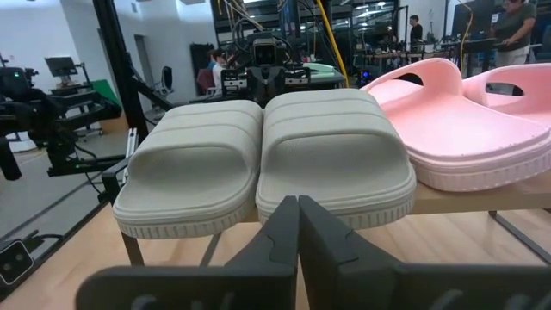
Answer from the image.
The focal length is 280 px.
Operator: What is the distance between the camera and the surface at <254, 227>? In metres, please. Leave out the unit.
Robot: 0.427
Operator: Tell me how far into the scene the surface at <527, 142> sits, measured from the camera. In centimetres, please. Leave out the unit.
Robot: 16.0
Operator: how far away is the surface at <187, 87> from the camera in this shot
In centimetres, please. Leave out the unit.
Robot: 497.2
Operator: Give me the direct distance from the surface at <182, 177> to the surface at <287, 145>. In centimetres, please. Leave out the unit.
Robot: 7.5
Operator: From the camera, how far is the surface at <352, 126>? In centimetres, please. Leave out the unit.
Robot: 17.9
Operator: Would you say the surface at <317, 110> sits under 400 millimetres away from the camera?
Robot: Yes
